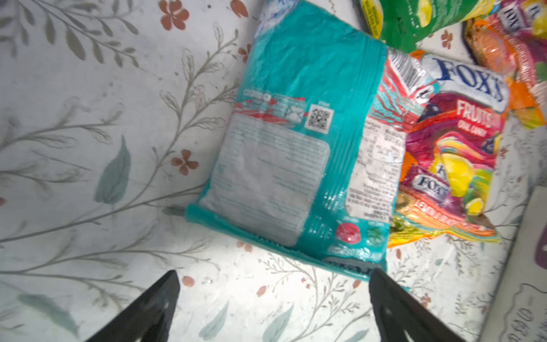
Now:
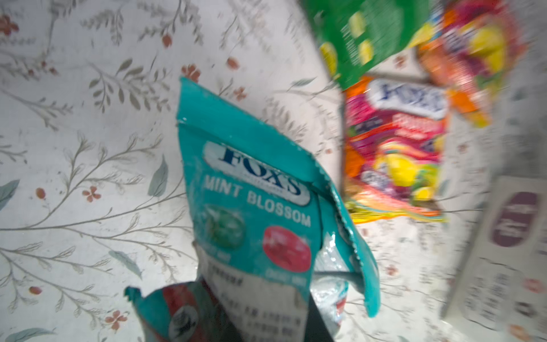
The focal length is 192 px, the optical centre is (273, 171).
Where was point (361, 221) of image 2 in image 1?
[403, 241]
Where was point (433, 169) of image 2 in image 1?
[487, 175]
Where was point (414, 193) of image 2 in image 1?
[467, 206]
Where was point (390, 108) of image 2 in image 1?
[451, 92]
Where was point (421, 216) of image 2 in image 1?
[472, 235]
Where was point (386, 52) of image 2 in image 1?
[446, 17]
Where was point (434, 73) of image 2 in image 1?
[490, 57]
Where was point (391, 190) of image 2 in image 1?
[449, 202]
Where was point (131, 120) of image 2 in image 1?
[69, 75]
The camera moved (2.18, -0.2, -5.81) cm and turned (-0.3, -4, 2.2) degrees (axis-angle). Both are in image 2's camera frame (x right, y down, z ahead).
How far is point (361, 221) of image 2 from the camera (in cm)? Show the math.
Match in image 1: (403, 241)
Lens distortion: small
With the camera's turn undone = (403, 241) rotated by (0.3, 4, -2.2) degrees = (426, 238)
Shift in x = 426 - 361 = 65 px
Pixels from centre = 426 - 273 = 153 px
Depth = (focal length * move right - pixels from centre * move ahead) / shift = (192 * 2.18 - 153 * (-5.81)) / 65 = (418.56 - (-888.93)) / 65 = 1307.49 / 65 = 20.1 cm
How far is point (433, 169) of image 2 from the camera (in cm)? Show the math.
Match in image 1: (487, 175)
Lens distortion: small
With the camera's turn undone = (487, 175) rotated by (0.3, 4, -2.2) degrees = (520, 165)
Shift in x = 520 - 433 = 87 px
Pixels from centre = 520 - 273 = 247 px
Depth = (focal length * move right - pixels from centre * move ahead) / shift = (192 * 2.18 - 247 * (-5.81)) / 87 = (418.56 - (-1435.07)) / 87 = 1853.63 / 87 = 21.3 cm
